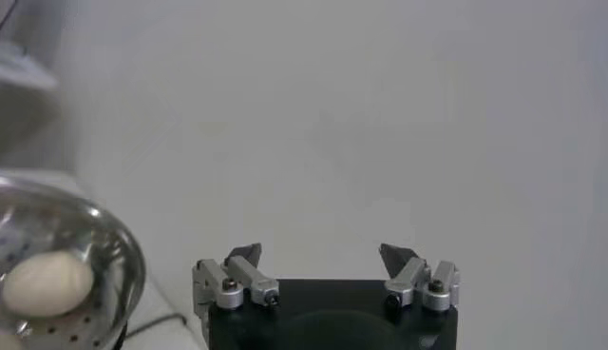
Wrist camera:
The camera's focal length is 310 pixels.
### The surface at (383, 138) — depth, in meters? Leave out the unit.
0.407

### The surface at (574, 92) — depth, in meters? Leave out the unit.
0.309

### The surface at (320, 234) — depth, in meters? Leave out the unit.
0.451

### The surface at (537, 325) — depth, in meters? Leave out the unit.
0.314

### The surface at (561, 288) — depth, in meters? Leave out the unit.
0.305

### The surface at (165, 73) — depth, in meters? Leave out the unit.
0.649

